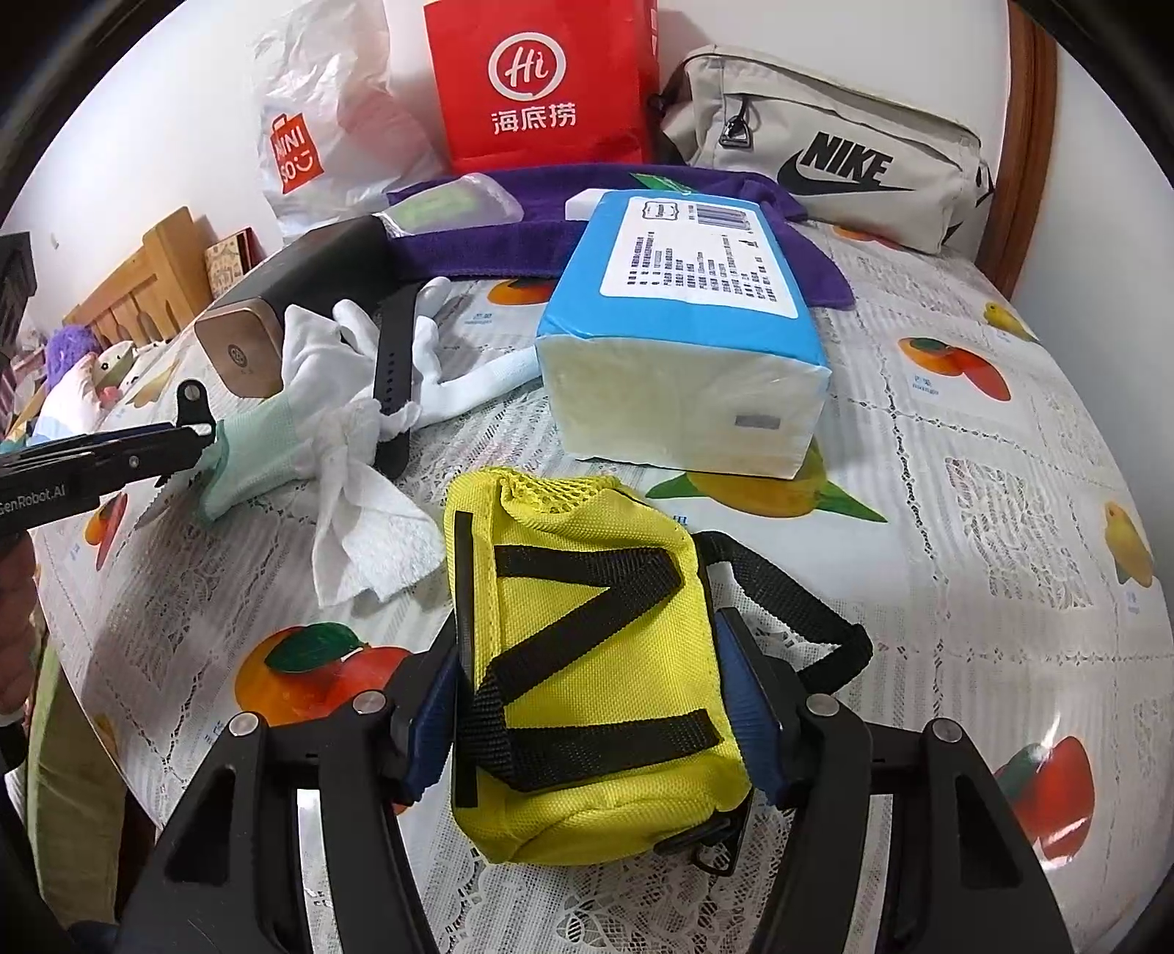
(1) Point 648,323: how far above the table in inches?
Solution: Its height is 2.2 inches.
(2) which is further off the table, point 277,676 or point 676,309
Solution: It's point 676,309.
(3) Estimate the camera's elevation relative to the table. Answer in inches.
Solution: It's 4.9 inches up.
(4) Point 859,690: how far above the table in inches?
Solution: It's 0.0 inches up.
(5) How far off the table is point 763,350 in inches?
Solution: Its height is 2.1 inches.
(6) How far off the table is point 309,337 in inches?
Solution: Its height is 1.3 inches.
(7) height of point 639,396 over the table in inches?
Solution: Its height is 1.3 inches.
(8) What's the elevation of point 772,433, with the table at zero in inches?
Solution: It's 0.9 inches up.
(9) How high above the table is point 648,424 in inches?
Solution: Its height is 0.9 inches.
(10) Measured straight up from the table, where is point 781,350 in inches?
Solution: It's 2.1 inches up.
